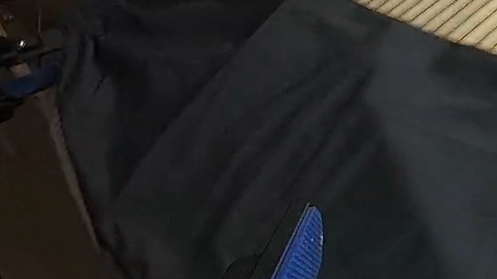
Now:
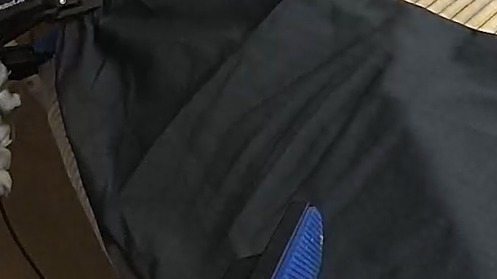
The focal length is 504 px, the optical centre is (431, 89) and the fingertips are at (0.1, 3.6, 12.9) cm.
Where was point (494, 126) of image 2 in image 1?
[472, 135]
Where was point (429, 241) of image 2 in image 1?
[401, 247]
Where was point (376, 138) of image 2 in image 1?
[356, 148]
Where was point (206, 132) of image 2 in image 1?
[195, 143]
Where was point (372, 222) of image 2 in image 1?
[348, 229]
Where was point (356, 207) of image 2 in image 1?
[334, 215]
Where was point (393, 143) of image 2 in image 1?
[371, 153]
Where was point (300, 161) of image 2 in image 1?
[283, 172]
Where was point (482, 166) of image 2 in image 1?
[458, 174]
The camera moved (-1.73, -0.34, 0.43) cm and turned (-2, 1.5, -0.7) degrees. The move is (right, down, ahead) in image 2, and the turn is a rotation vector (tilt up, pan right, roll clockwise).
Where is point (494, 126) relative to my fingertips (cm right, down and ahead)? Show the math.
Same point in image 1: (472, 135)
Lens distortion: small
Corrected for the turn = (472, 135) rotated by (2, -1.5, 0.7) degrees = (458, 118)
Disparity in x = 458 - 494 = -36 px
Pixels from centre = 458 - 431 = 27 px
Depth = (focal length · move right - pixels from centre · move ahead) / disparity = (504 · (-1.73) - 27 · 0.43) / (-36) = (-871.92 - 11.61) / (-36) = -883.53 / (-36) = 24.5 cm
Right of the camera = (x - centre x) · depth / focal length = (494 - 431) · 24.5 / 504 = 3.1 cm
Down from the camera = (y - centre y) · depth / focal length = (126 - 89) · 24.5 / 504 = 1.8 cm
Offset = (right, down, depth) - fingertips = (3.1, 1.8, 24.5) - (0.1, 3.6, 12.9) = (3.0, -1.8, 11.6) cm
Is that point where the fingertips would close? no
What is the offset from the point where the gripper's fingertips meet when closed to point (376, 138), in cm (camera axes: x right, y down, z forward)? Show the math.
Same point in image 1: (356, 148)
Lens distortion: small
Corrected for the turn = (356, 148) rotated by (2, -1.5, 0.7) degrees = (342, 129)
Disparity in x = 342 - 376 = -34 px
Pixels from centre = 342 - 431 = -89 px
Depth = (focal length · move right - pixels from centre · move ahead) / disparity = (504 · (-1.73) - (-89) · 0.43) / (-34) = (-871.92 - (-38.27)) / (-34) = -833.65 / (-34) = 24.5 cm
Right of the camera = (x - centre x) · depth / focal length = (376 - 431) · 24.5 / 504 = -2.7 cm
Down from the camera = (y - centre y) · depth / focal length = (138 - 89) · 24.5 / 504 = 2.4 cm
Offset = (right, down, depth) - fingertips = (-2.7, 2.4, 24.5) - (0.1, 3.6, 12.9) = (-2.8, -1.2, 11.6) cm
Is that point where the fingertips would close? no
